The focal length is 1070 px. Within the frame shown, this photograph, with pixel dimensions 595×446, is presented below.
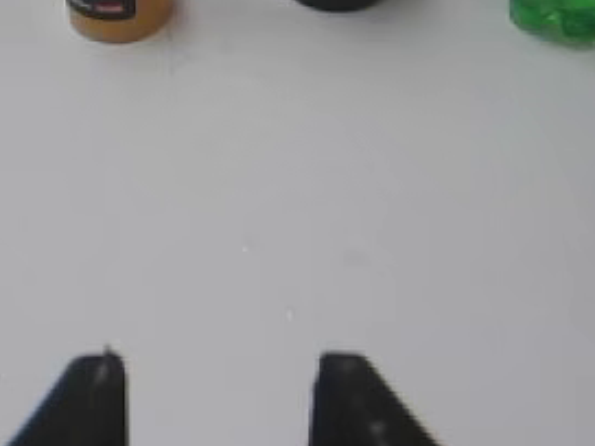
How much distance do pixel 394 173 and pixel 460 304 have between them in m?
0.071

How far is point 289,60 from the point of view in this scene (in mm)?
520

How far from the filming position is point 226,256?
44.2 cm

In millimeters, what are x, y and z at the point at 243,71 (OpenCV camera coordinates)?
(-26, -73, 514)

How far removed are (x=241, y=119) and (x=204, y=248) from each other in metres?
0.077

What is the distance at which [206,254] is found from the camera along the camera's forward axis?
0.442 meters

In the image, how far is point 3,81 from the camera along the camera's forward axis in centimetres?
49.8

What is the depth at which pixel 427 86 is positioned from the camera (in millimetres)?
513

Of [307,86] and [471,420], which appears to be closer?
[471,420]

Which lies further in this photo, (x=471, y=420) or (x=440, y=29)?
(x=440, y=29)

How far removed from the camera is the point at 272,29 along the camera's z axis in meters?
0.533

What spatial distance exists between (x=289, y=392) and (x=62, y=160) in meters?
0.150

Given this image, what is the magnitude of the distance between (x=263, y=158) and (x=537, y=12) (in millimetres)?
155

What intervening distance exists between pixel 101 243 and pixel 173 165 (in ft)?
0.175

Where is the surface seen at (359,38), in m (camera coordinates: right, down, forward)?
(0.031, -0.092, 0.533)

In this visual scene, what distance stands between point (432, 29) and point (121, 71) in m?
0.157

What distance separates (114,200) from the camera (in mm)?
457

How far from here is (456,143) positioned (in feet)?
1.612

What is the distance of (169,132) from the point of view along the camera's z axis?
0.484 m

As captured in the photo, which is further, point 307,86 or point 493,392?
point 307,86

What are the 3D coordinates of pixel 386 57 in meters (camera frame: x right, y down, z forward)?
(0.043, -0.081, 0.525)
